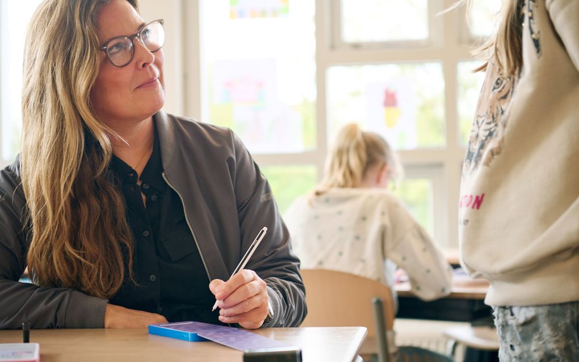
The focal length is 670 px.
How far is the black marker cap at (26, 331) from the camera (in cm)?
96.3
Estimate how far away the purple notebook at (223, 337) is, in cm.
99.6
